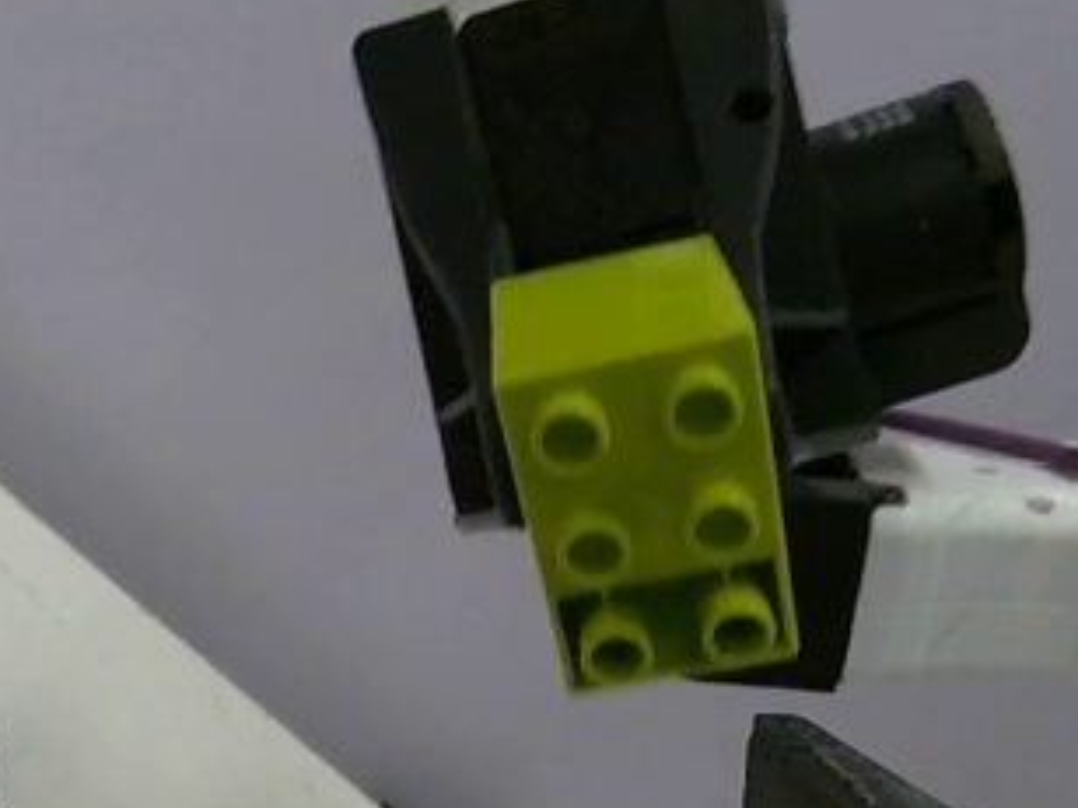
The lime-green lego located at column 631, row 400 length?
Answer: 5.9 cm.
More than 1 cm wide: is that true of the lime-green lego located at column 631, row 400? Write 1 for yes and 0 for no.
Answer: 1
